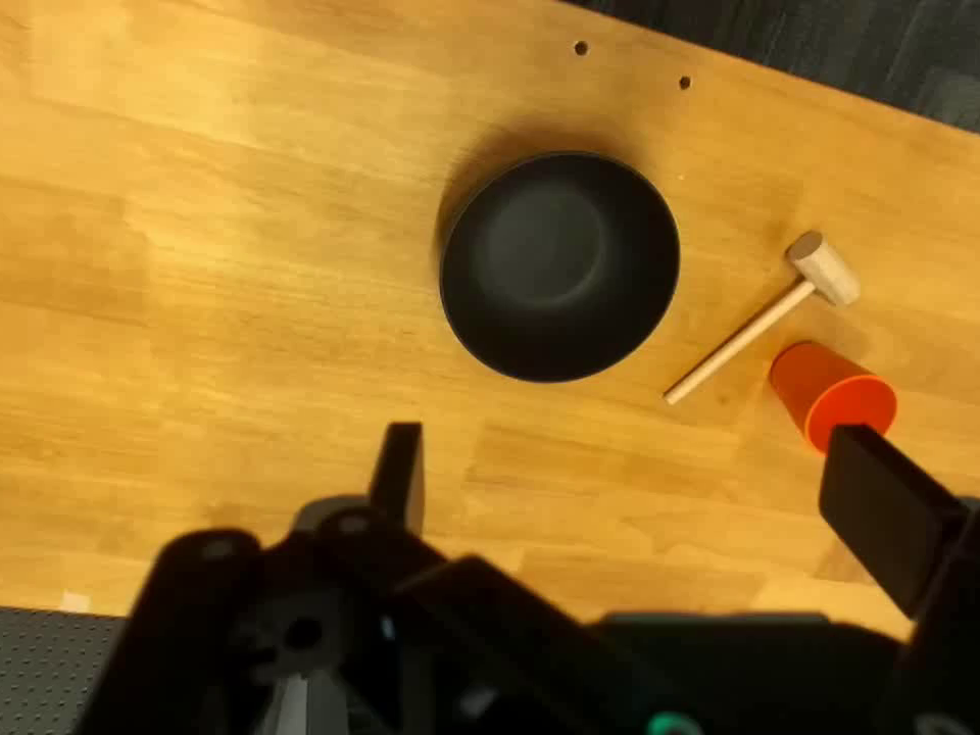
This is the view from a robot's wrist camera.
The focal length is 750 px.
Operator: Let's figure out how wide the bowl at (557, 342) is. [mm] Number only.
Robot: 173
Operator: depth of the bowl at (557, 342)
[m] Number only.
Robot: 0.598
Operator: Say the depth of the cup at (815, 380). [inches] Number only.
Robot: 24.3
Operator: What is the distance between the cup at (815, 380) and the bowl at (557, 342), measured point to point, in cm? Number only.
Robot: 21.7
